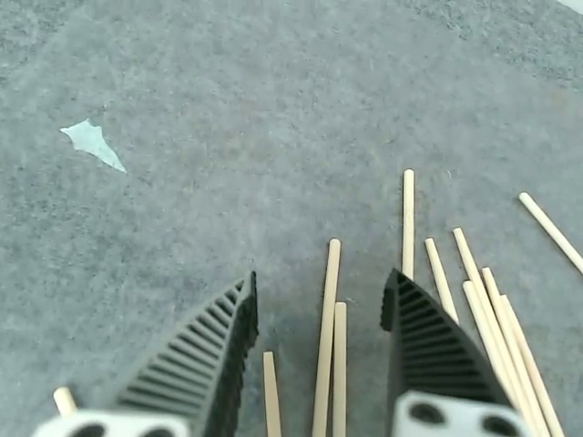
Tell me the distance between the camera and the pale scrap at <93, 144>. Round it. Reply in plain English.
I'd say 16 centimetres.

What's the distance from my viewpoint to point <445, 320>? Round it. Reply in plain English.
Maybe 10 centimetres.

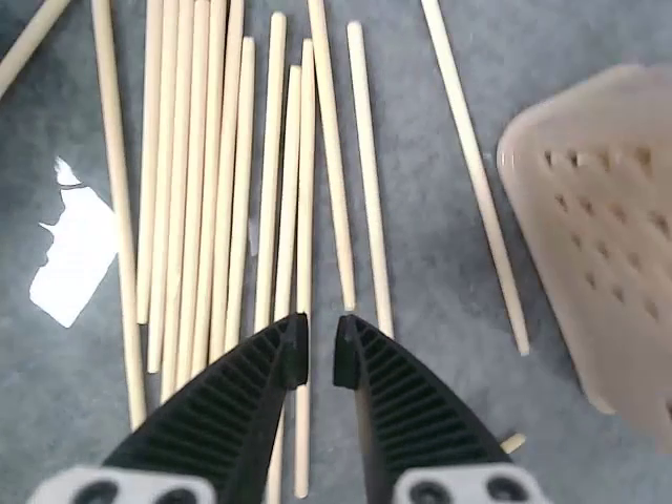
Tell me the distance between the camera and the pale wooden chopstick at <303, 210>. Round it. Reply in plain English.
I'd say 20 centimetres.

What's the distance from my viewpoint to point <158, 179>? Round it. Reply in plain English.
Maybe 19 centimetres.

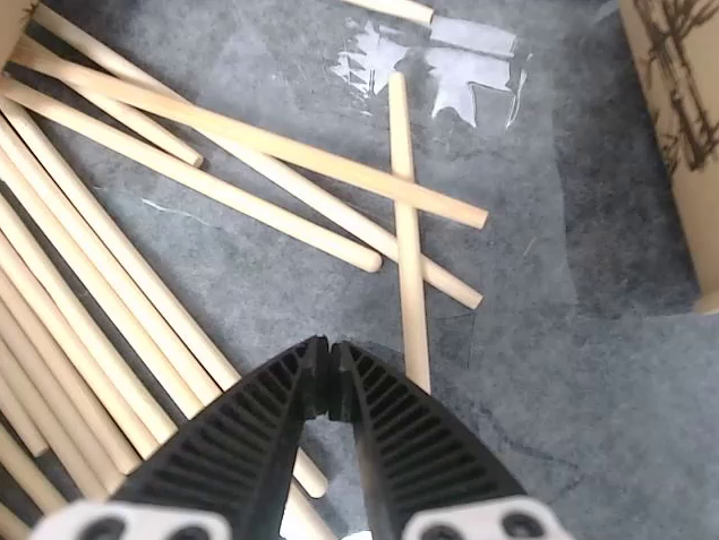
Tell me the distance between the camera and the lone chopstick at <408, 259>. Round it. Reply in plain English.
I'd say 13 centimetres.

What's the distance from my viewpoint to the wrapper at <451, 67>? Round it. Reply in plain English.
Maybe 14 centimetres.

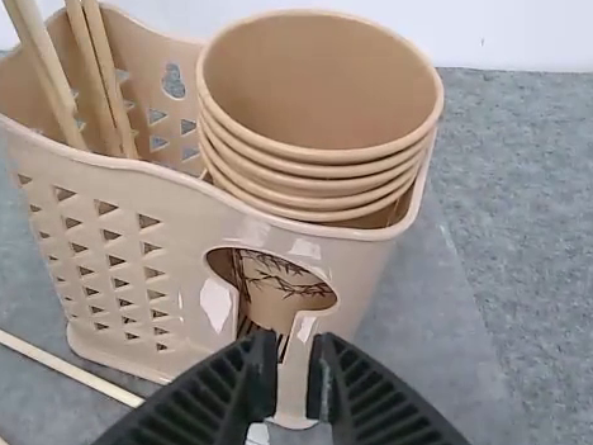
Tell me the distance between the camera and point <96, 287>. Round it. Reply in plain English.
I'd say 26 centimetres.

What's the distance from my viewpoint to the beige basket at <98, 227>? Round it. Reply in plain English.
Maybe 22 centimetres.

